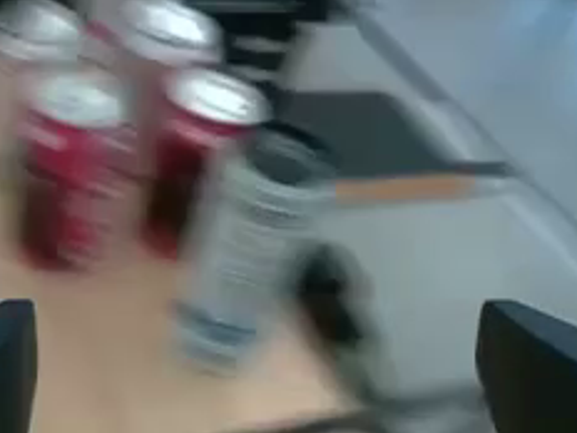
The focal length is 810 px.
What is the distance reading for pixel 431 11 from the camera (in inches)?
129.31

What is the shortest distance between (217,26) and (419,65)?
202.7 centimetres

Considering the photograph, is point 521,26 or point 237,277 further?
point 521,26

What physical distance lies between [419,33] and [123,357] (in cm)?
277.3

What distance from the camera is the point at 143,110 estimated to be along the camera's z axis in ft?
1.839

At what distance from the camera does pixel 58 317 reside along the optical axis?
503 millimetres

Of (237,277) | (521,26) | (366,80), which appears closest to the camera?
(237,277)

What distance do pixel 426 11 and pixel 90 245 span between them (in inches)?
116.65

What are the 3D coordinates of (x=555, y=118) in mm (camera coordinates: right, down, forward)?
(897, -337, 2868)

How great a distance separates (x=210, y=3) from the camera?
917mm

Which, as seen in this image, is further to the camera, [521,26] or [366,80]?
[521,26]

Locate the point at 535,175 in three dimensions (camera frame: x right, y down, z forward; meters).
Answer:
(0.734, -0.126, 2.539)

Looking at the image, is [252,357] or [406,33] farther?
[406,33]

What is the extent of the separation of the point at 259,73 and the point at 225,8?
0.342 ft

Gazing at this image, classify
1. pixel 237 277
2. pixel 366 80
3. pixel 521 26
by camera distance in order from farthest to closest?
pixel 521 26 → pixel 366 80 → pixel 237 277

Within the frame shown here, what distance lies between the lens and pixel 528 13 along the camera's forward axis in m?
3.592

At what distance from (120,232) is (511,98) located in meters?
2.516

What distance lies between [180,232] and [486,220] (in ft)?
6.048

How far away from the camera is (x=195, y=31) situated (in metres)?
0.552

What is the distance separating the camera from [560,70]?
10.527 ft

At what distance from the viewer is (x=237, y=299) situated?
448mm

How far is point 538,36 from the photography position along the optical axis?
134.67 inches

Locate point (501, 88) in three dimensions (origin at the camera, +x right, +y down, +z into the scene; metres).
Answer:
(0.734, -0.452, 2.936)
